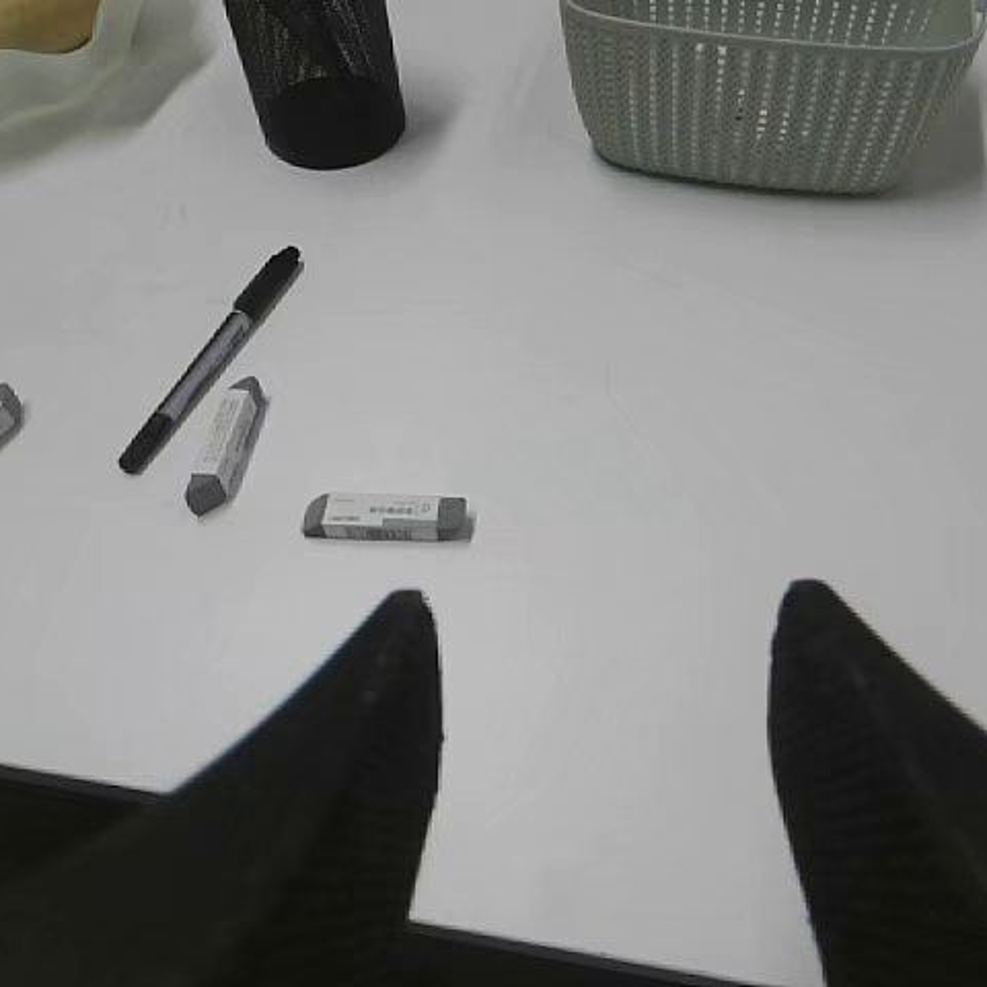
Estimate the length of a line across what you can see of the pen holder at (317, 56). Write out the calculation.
Real span ≈ 7.1 cm
Edge pixels: (252, 89), (396, 64)
Span in the image = √((396 - 252)² + (89 - 64)²) = 146 px
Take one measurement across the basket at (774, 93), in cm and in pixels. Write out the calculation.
Real span ≈ 17.3 cm
Edge pixels: (576, 96), (948, 96)
Span in the image = 948 - 576 = 372 px
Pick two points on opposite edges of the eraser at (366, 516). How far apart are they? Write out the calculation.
Real span ≈ 6.2 cm
Edge pixels: (305, 515), (465, 519)
Span in the image = √((465 - 305)² + (519 - 515)²) = 160 px
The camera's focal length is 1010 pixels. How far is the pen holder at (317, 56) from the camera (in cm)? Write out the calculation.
Depth = focal length · real span / span in the image = 1010 · 7.1 / 146 = 49.1 cm
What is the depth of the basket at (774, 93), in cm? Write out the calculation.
Depth = focal length · real span / span in the image = 1010 · 17.3 / 372 = 47.0 cm
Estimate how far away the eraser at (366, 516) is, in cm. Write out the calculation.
Depth = focal length · real span / span in the image = 1010 · 6.2 / 160 = 39.1 cm
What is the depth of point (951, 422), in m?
0.417
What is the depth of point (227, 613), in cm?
36.5
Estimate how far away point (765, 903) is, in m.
0.305
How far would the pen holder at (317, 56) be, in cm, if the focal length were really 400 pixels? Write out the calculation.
Depth = focal length · real span / span in the image = 400 · 7.1 / 146 = 19.5 cm
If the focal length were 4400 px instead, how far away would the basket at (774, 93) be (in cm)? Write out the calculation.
Depth = focal length · real span / span in the image = 4400 · 17.3 / 372 = 204.6 cm
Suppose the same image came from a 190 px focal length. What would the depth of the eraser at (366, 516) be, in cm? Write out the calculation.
Depth = focal length · real span / span in the image = 190 · 6.2 / 160 = 7.4 cm
